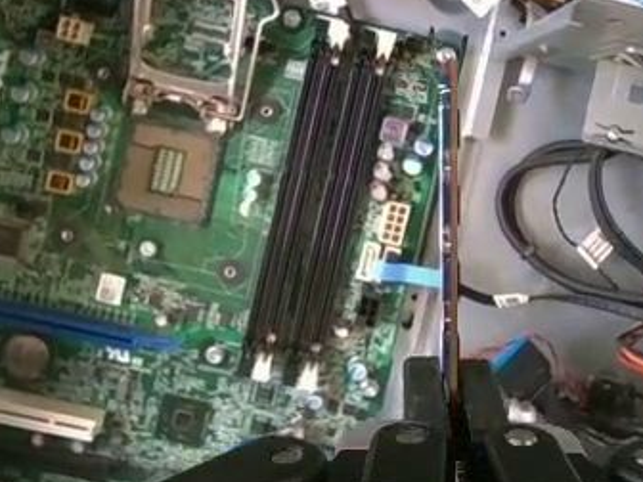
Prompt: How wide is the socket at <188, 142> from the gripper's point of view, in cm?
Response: roughly 4.1 cm

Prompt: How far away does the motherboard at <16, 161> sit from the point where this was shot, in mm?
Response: The camera is 337 mm from the motherboard at <16, 161>.

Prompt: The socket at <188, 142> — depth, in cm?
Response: It's roughly 33.9 cm from the lens.

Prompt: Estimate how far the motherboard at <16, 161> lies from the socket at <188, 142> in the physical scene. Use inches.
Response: It's about 3.1 in.

